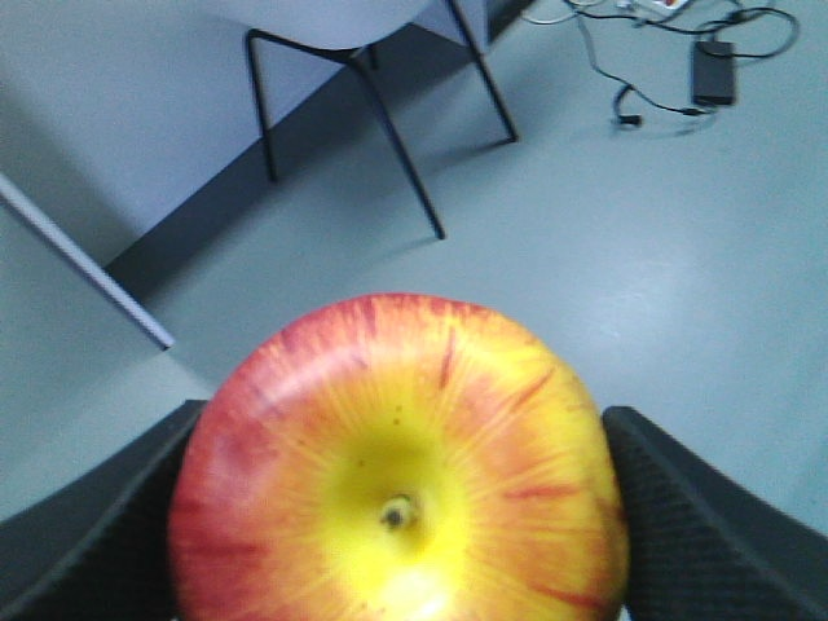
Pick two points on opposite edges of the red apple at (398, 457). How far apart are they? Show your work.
Actual span ≈ 6.6 cm
Endpoints: (185, 457), (610, 457)
Span in pixels = 610 - 185 = 425 px
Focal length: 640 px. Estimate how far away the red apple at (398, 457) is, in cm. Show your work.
Distance from the camera = focal length · actual span / span in pixels = 640 · 6.6 / 425 = 9.9 cm
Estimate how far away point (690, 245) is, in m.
1.406
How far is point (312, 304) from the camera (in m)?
1.459
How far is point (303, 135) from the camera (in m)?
1.765
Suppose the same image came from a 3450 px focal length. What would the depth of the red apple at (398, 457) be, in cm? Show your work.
Distance from the camera = focal length · actual span / span in pixels = 3450 · 6.6 / 425 = 53.6 cm
